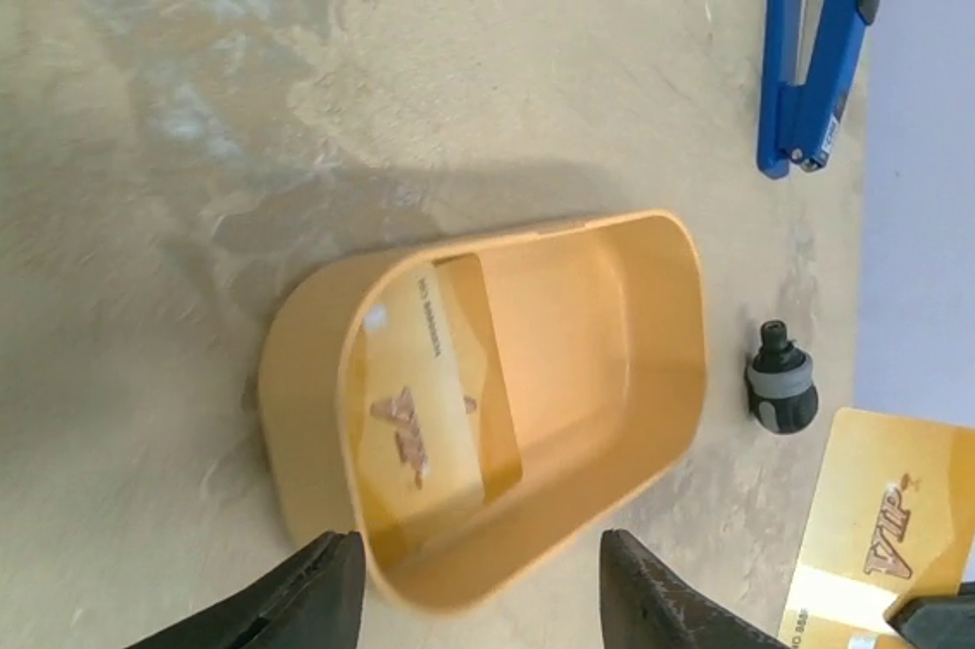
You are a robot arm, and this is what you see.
The side of the gripper that the gold credit card at x=906, y=475 is on is the right.
The forward distance from the fingertips along the gripper's axis to the gold credit card at x=906, y=475 is 5.5 cm.
